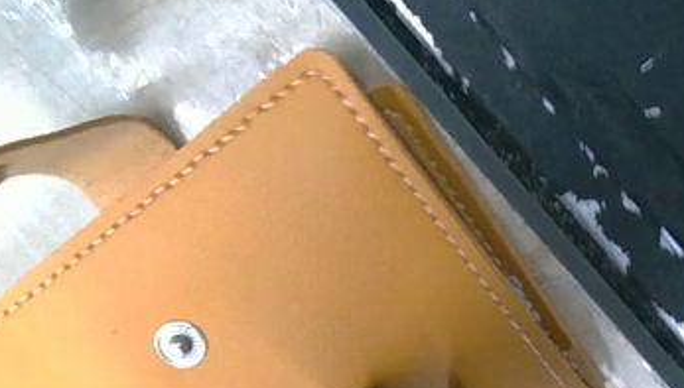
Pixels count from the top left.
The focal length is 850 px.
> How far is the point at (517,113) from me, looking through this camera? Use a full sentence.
The z-distance from the camera to the point at (517,113) is 0.137 metres.
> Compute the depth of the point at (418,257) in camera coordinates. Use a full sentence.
The z-distance from the camera to the point at (418,257) is 0.136 metres.
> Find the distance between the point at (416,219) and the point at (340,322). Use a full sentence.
The direct distance between the point at (416,219) and the point at (340,322) works out to 0.022 metres.
